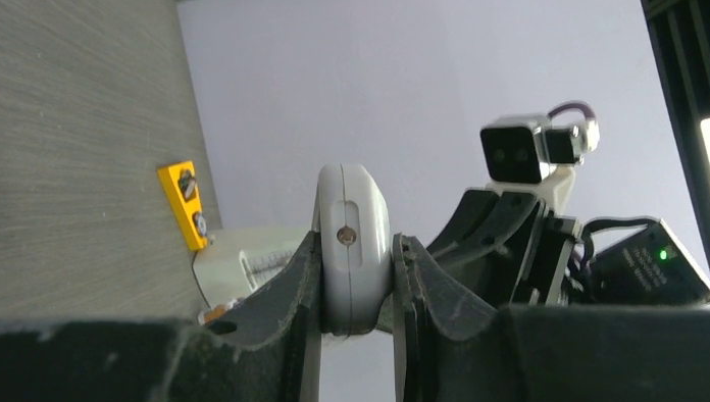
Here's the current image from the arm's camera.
**Question:** Pixel (225, 374) or pixel (420, 253): which one is farther away from the camera?
A: pixel (225, 374)
B: pixel (420, 253)
**Answer:** B: pixel (420, 253)

**Question:** depth from camera for pixel (458, 213)
A: 21.1 in
B: 10.8 in
**Answer:** B: 10.8 in

**Question:** ok so pixel (172, 150) and pixel (86, 190), which one is further away from the camera in this shot
A: pixel (172, 150)
B: pixel (86, 190)
**Answer:** A: pixel (172, 150)

**Question:** how far pixel (86, 190) from pixel (225, 374)
A: 82.7 in
B: 38.1 in
C: 17.6 in
D: 8.1 in
**Answer:** C: 17.6 in

**Question:** What is the distance between pixel (487, 104) and pixel (163, 206), measured point to point?
A: 24.6 in
B: 91.9 in
C: 47.5 in
D: 12.7 in
**Answer:** A: 24.6 in

**Question:** Which is farther away in this picture, pixel (163, 206) or pixel (487, 104)?
A: pixel (163, 206)
B: pixel (487, 104)
**Answer:** B: pixel (487, 104)

